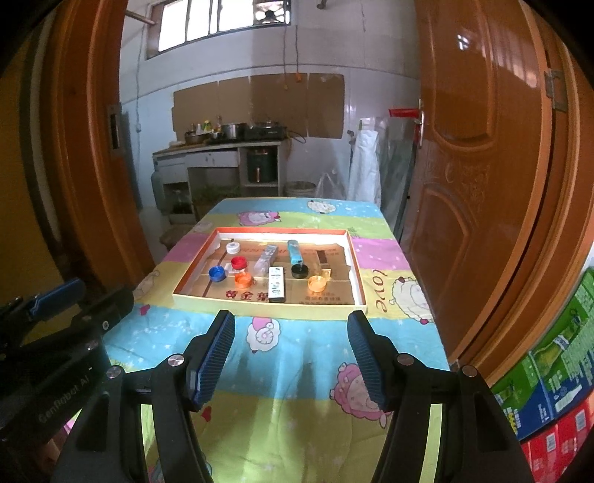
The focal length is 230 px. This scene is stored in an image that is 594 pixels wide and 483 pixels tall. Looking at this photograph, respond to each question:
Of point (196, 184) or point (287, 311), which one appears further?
point (196, 184)

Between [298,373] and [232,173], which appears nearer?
[298,373]

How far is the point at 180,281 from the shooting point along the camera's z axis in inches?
13.83

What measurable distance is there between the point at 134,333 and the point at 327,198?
4.483 ft

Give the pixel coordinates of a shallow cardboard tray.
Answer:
[267,302]

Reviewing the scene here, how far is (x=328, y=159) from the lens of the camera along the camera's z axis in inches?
80.06

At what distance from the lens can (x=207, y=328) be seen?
0.311m

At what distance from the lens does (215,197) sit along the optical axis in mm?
1984

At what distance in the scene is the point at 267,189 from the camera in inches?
74.06

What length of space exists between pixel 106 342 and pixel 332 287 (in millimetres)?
397

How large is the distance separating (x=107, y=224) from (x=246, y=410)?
1.196 feet

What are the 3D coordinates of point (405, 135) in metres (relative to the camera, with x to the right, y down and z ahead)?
(0.754, -0.791, 1.246)

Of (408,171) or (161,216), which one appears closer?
(408,171)

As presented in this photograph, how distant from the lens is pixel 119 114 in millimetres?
265

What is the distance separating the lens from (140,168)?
2280 mm

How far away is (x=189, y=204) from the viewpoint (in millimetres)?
2029

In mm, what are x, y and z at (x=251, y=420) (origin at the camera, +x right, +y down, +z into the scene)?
(-45, 181, 201)

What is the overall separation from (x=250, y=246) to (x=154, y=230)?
6.576 feet
